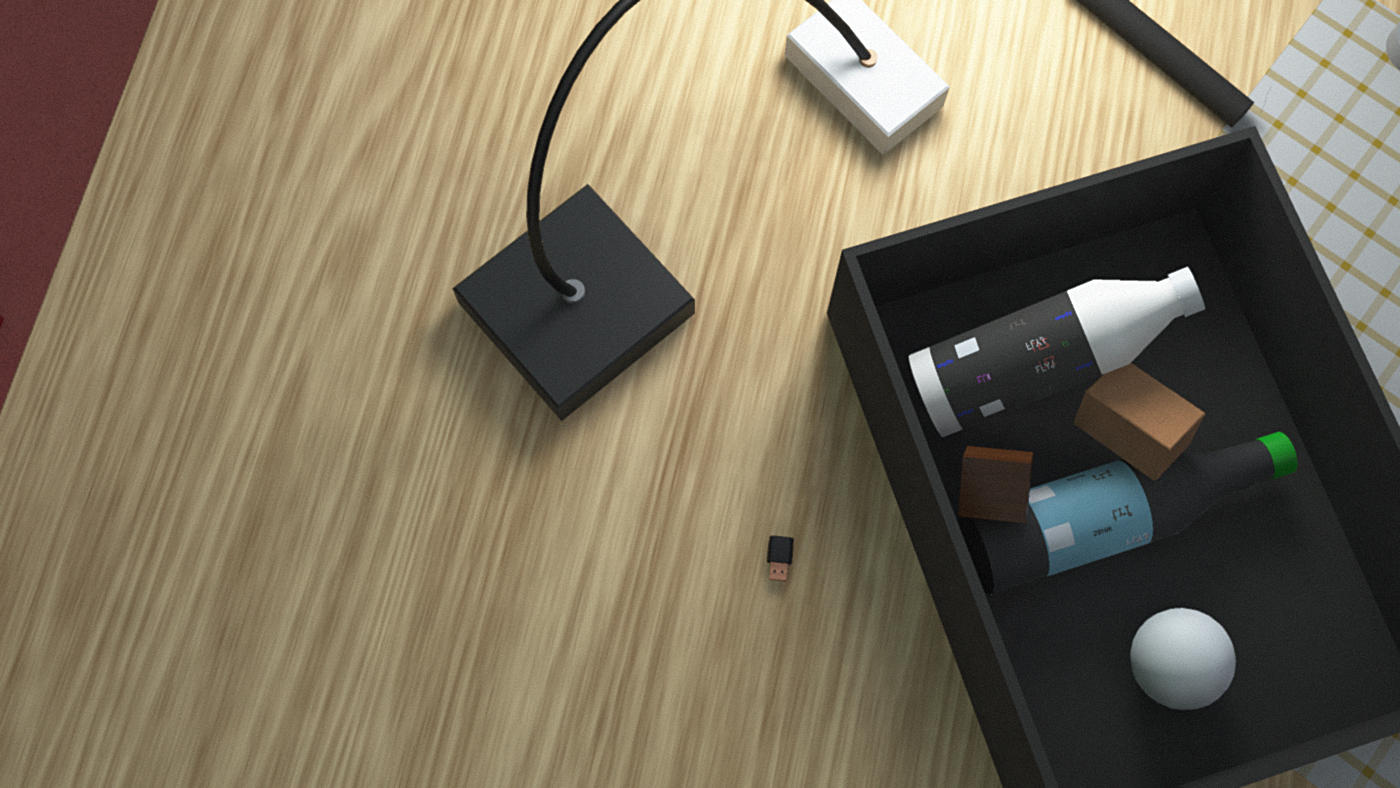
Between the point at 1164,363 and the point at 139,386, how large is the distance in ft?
2.450

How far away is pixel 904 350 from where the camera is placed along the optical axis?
1115 mm

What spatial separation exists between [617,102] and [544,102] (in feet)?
0.185

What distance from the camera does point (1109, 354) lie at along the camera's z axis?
0.997 metres

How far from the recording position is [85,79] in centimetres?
205.0

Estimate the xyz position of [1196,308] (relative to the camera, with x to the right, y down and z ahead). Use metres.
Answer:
(0.325, -0.056, 0.998)

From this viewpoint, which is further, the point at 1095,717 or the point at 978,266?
the point at 978,266

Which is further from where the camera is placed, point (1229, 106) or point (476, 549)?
point (1229, 106)

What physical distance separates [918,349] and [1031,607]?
20.2 cm

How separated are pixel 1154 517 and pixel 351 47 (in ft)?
2.291

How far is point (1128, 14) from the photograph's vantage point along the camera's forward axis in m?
1.175

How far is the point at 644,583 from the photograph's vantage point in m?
1.066

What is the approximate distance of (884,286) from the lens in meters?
1.089

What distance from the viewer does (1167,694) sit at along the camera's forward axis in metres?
0.994

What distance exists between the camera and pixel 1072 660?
3.438 ft

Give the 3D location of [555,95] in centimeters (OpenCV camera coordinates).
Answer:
(-9.1, -18.7, 95.6)

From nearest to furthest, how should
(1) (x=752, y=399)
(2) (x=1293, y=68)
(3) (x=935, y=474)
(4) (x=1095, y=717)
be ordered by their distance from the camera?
(3) (x=935, y=474), (4) (x=1095, y=717), (1) (x=752, y=399), (2) (x=1293, y=68)

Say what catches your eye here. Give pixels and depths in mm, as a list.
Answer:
- plug (779, 556): 1062 mm
- box (1138, 419): 1005 mm
